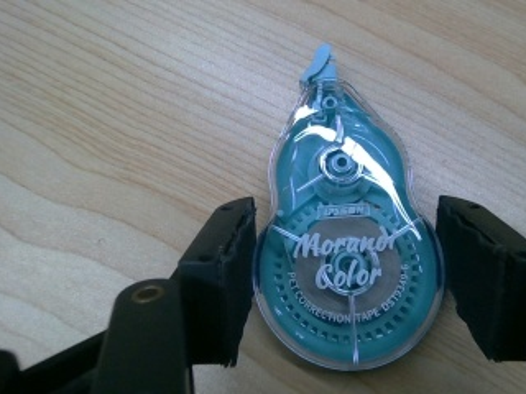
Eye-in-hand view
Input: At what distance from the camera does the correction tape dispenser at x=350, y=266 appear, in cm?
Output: Close to 9.2 cm.
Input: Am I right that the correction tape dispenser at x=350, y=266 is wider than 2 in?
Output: no
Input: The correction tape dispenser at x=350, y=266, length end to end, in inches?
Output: Around 2.7 in long.
